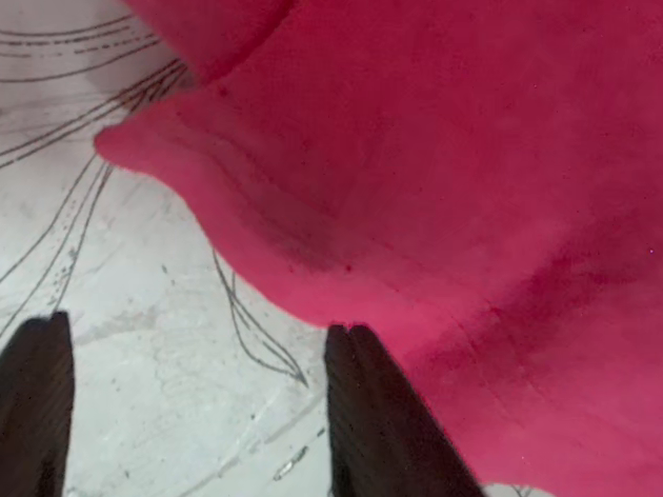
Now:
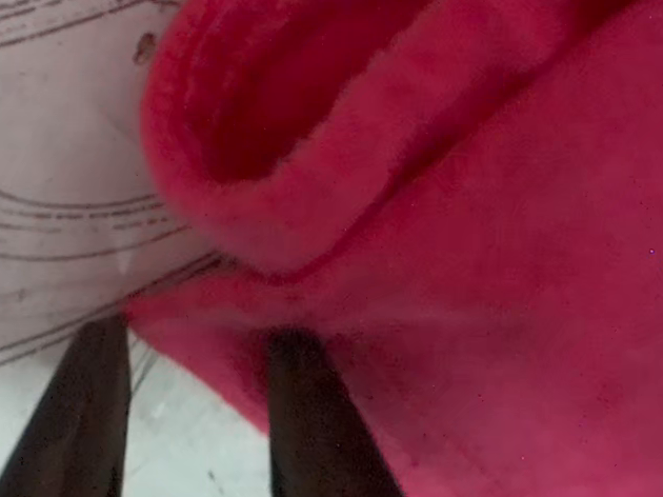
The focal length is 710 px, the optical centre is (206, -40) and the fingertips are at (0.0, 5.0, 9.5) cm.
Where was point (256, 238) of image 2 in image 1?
[187, 36]
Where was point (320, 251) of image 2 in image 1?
[244, 46]
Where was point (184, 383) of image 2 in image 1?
[138, 188]
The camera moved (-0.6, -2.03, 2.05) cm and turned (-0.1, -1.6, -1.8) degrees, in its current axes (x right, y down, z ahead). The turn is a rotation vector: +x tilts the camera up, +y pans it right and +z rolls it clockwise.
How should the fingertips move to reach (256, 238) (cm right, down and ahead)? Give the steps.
Same point in image 1: (187, 36)
Lens distortion: small
With the camera's turn undone = (187, 36) rotated by (0.1, 1.6, 1.8) degrees = (204, 34)
Disparity in y = 34 − 238 = -204 px
Pixels from centre = 34 − (-40) = 74 px
Depth = (focal length × move down − pixels from centre × move ahead) ÷ disparity = (710 × (-2.03) − 74 × 2.05) ÷ (-204) = (-1441.3 − 151.7) ÷ (-204) = -1593 ÷ (-204) = 7.8 cm
Right of the camera ≈ 0.6 cm
Down from the camera ≈ 2.9 cm
Offset = (right, down, depth) − fingertips = (0.6, 2.9, 7.8) − (0.0, 5.0, 9.5) = (0.6, -2.1, -1.7) cm
Between the fingers? no
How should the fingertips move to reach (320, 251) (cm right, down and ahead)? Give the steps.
Same point in image 1: (244, 46)
Lens distortion: small
With the camera's turn undone = (244, 46) rotated by (0.1, 1.6, 1.8) degrees = (261, 46)
Disparity in y = 46 − 251 = -205 px
Pixels from centre = 46 − (-40) = 86 px
Depth = (focal length × move down − pixels from centre × move ahead) ÷ disparity = (710 × (-2.03) − 86 × 2.05) ÷ (-205) = (-1441.3 − 176.3) ÷ (-205) = -1617.6 ÷ (-205) = 7.9 cm
Right of the camera ≈ 1.3 cm
Down from the camera ≈ 3.0 cm
Offset = (right, down, depth) − fingertips = (1.3, 3.0, 7.9) − (0.0, 5.0, 9.5) = (1.3, -2.0, -1.6) cm
Between the fingers? no
